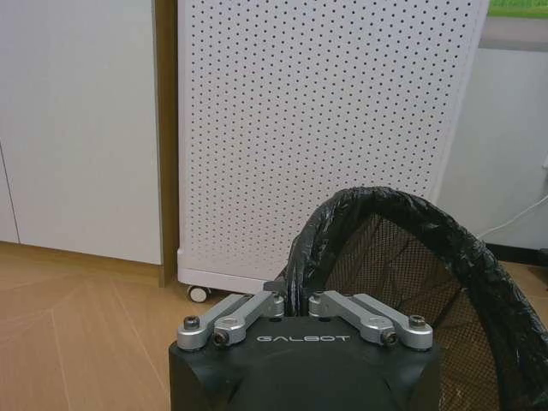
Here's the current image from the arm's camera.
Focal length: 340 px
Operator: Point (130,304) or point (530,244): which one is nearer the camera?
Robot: Pretty sure it's point (130,304).
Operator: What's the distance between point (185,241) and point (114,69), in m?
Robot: ~0.394 m
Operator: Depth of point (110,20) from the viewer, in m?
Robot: The camera is 0.663 m from point (110,20).
